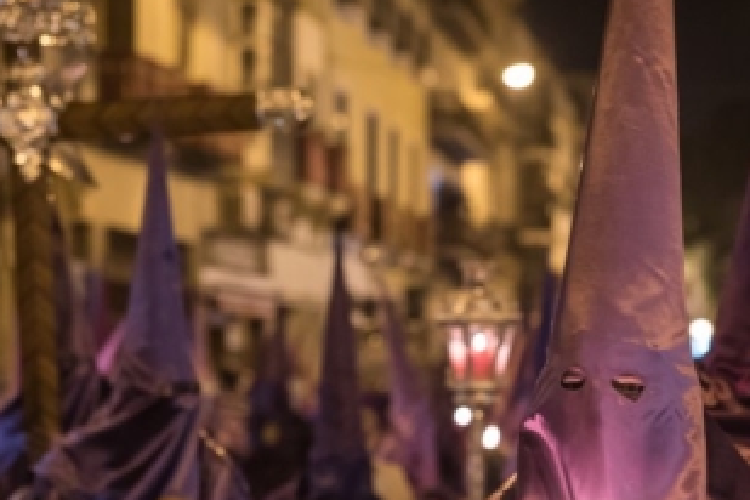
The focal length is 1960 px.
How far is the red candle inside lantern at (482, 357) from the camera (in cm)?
843.0
